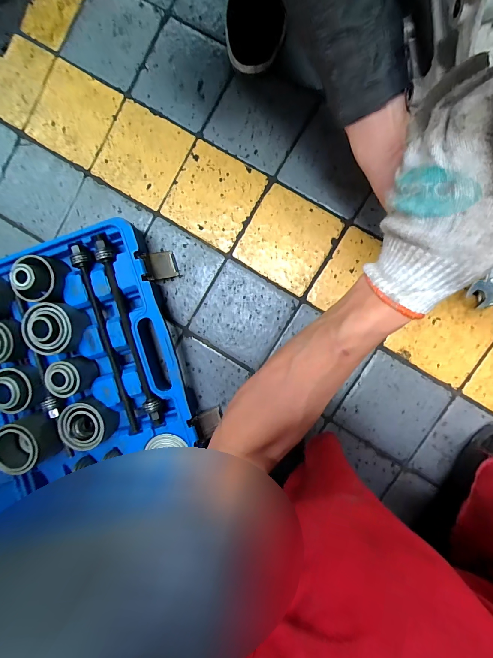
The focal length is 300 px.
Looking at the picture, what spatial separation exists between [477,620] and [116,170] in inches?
27.00

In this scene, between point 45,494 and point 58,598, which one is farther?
point 58,598

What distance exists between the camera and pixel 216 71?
51.2cm

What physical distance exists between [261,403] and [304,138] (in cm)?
46.2

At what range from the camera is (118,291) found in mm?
529

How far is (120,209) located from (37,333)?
26.1cm

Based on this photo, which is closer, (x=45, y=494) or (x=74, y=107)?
(x=45, y=494)

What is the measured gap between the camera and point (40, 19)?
0.530 meters

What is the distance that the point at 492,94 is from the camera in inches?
7.14

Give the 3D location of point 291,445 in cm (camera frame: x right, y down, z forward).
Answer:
(4.9, 12.8, 32.6)

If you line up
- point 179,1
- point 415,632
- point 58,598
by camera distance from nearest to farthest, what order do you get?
1. point 415,632
2. point 58,598
3. point 179,1

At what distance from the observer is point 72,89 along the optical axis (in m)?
0.539

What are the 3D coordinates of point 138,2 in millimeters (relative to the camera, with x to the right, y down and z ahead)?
(-187, -564, 515)

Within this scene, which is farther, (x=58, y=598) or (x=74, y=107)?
(x=74, y=107)

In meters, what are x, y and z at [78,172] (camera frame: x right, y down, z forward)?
(-0.312, -0.291, 0.552)

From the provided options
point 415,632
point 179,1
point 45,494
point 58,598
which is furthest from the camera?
point 179,1

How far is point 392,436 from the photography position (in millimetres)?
534

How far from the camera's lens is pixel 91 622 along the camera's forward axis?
1.630 feet

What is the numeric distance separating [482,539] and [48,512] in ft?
1.822

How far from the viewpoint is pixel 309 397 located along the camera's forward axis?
0.953 feet

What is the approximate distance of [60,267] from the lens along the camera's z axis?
538 mm

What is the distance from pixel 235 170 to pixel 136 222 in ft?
0.662

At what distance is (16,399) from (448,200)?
0.655 m
